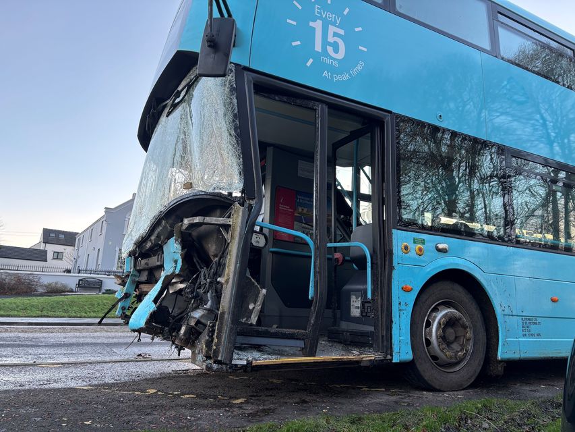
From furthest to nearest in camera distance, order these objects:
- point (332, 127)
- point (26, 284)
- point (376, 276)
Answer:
point (26, 284), point (332, 127), point (376, 276)

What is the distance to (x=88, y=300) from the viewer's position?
1752 cm

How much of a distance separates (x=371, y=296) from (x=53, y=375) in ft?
12.2

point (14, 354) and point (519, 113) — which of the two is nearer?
point (519, 113)

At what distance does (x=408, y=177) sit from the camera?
4.62m

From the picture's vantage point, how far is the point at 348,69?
432cm

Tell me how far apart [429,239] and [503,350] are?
4.98ft

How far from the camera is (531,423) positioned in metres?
3.21

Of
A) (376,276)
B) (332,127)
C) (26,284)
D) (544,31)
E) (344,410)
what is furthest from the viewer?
(26,284)

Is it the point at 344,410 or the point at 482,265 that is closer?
the point at 344,410

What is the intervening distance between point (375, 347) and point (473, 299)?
55.2 inches

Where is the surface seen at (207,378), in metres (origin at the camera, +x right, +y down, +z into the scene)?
(-0.92, 1.87, 5.07)

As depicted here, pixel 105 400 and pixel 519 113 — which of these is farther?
pixel 519 113

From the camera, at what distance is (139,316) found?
3.51 metres

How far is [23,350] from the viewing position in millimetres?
7043

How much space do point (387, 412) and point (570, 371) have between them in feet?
7.15

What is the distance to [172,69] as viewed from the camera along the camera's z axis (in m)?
4.38

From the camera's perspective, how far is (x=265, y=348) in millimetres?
3719

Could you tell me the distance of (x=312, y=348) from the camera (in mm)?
3768

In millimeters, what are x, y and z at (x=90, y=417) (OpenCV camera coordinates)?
(-1494, 1527, 3332)

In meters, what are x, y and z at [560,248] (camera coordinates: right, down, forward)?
(3.49, 0.42, 5.62)

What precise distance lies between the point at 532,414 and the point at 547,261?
256cm

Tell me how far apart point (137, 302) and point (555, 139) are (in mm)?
5717
